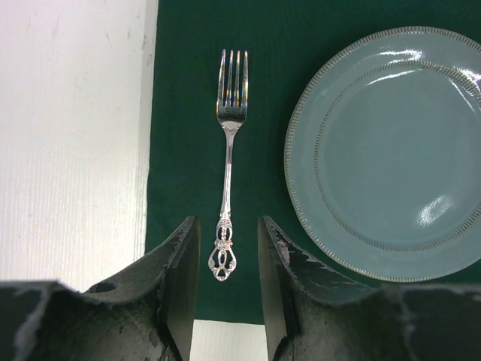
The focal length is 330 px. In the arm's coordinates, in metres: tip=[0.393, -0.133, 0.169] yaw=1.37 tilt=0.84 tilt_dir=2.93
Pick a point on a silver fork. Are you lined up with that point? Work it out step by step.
Silver fork: pixel (231, 101)
Spot straight below the gripper: (227, 195)
Gap right in the picture ≈ 0.003 m
Gap up in the picture ≈ 0.083 m
Picture right, in the arm's axes = (cos(yaw), sin(yaw)) = (cos(1.37), sin(1.37)) = (0.199, 0.980)
Picture up, in the arm's axes = (-sin(yaw), cos(yaw)) = (-0.980, 0.199)
Move = gap right × picture right + gap up × picture up = 0.003 × (0.199, 0.980) + 0.083 × (-0.980, 0.199) = (-0.081, 0.019) m
Target = tip + move = (0.393, -0.133) + (-0.081, 0.019) = (0.312, -0.114) m
Distance to move = √((-0.081)² + 0.019²) = 0.083 m
Lined up (within 0.02 m)? 0.083 ≥ 0.02, so no
